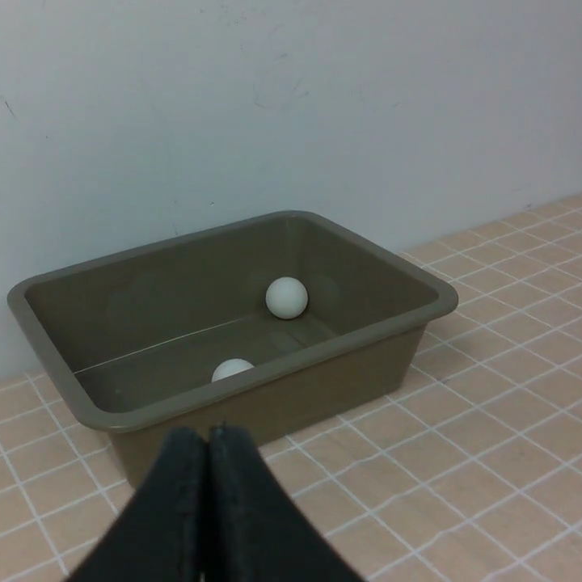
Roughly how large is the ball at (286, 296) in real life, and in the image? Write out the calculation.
Actual span ≈ 4.0 cm
Edges: (286, 276), (286, 318)
Span in pixels = 318 - 276 = 42 px
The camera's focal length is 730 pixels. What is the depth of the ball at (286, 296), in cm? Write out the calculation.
Depth = focal length × actual span / span in pixels = 730 × 4.0 / 42 = 69.5 cm
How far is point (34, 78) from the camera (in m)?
0.556
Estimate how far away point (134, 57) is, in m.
0.585
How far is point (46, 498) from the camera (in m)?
0.517
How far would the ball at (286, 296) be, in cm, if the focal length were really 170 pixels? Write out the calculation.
Depth = focal length × actual span / span in pixels = 170 × 4.0 / 42 = 16.2 cm
